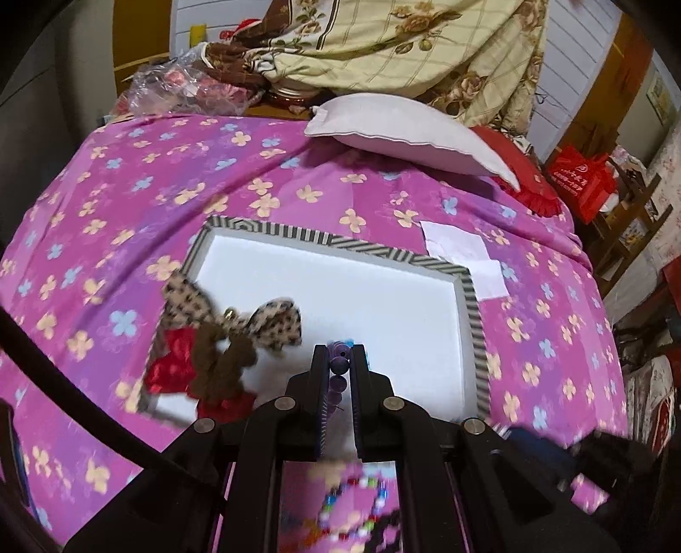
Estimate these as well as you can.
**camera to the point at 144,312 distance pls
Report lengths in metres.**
0.232m

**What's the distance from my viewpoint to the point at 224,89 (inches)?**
20.2in

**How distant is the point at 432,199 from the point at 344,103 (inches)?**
9.2in

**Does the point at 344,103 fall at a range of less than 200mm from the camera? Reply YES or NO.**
NO

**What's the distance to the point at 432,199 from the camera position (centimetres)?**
42.3cm

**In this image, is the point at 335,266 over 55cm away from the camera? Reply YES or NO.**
NO

